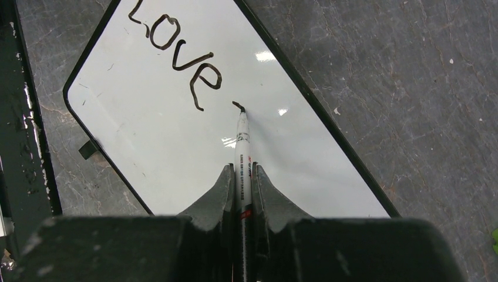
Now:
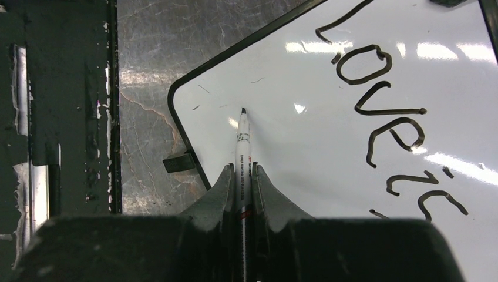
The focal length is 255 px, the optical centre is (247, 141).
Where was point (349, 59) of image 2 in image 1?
[155, 31]
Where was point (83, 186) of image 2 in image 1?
[24, 183]
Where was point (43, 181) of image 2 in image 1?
out of view
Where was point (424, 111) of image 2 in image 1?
[212, 54]
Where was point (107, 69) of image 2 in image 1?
[25, 89]
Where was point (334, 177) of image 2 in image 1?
[183, 128]
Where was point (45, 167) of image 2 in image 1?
out of view
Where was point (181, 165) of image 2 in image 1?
[89, 151]
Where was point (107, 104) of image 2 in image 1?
[31, 116]
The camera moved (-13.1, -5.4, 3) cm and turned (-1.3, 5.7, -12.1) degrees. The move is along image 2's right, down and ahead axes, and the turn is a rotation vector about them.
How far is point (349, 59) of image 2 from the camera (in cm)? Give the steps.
Same point in image 1: (155, 31)
Lens distortion: small
Corrected for the turn = (155, 31) rotated by (1.3, -5.7, 12.1) degrees = (152, -1)
Disparity in x = 152 - 349 = -197 px
Pixels from centre = 152 - 247 = -95 px
Depth = (focal length * move right - pixels from centre * move ahead) / disparity = (255 * (-13.1) - (-95) * 3) / (-197) = (-3340.5 - (-285)) / (-197) = -3055.5 / (-197) = 15.5 cm
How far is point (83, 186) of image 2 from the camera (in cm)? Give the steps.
Same point in image 1: (24, 183)
Lens distortion: small
Corrected for the turn = (24, 183) rotated by (1.3, -5.7, 12.1) degrees = (-29, 126)
Disparity in x = -29 - 83 = -112 px
Pixels from centre = -29 - 247 = -276 px
Depth = (focal length * move right - pixels from centre * move ahead) / disparity = (255 * (-13.1) - (-276) * 3) / (-112) = (-3340.5 - (-828)) / (-112) = -2512.5 / (-112) = 22.4 cm
